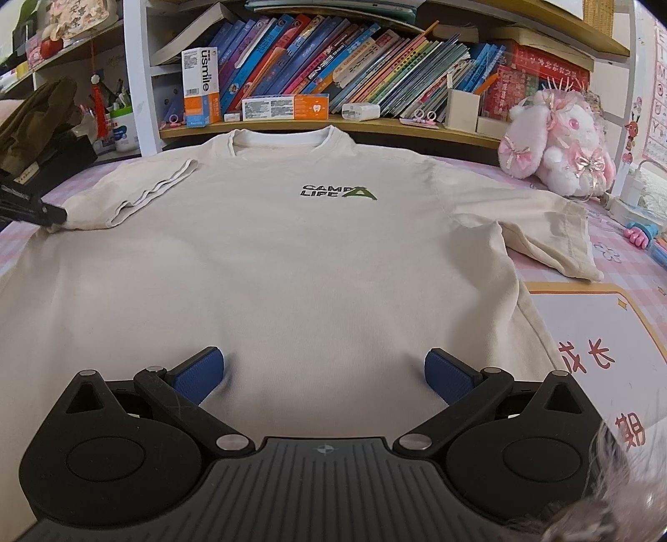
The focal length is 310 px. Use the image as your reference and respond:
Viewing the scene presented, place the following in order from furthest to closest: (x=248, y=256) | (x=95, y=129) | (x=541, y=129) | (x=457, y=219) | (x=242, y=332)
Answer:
1. (x=95, y=129)
2. (x=541, y=129)
3. (x=457, y=219)
4. (x=248, y=256)
5. (x=242, y=332)

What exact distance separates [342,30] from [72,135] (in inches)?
24.06

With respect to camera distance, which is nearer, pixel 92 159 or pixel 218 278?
pixel 218 278

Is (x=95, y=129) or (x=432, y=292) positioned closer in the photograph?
(x=432, y=292)

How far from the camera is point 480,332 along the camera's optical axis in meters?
0.164

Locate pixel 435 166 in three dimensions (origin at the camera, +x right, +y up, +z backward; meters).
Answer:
(0.150, 0.148, -0.380)

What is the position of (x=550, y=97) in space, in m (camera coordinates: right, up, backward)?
(0.360, 0.284, -0.331)

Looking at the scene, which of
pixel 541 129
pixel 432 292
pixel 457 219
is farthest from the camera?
pixel 541 129

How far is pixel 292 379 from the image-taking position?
0.145 metres

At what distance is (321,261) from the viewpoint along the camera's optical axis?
22.0 cm

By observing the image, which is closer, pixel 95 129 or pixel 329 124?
pixel 329 124

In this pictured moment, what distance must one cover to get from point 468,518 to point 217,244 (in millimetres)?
237

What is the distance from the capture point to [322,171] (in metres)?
0.359

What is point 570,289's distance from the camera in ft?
0.650

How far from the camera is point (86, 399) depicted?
65mm

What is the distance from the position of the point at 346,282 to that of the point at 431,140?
1.290 ft

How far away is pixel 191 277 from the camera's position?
205mm

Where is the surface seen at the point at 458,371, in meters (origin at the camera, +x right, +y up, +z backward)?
(0.048, -0.033, -0.100)

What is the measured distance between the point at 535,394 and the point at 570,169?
451 millimetres

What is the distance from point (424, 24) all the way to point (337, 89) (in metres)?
0.217

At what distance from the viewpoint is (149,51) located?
0.394 m

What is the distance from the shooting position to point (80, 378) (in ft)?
0.225

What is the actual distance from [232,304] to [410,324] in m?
0.106
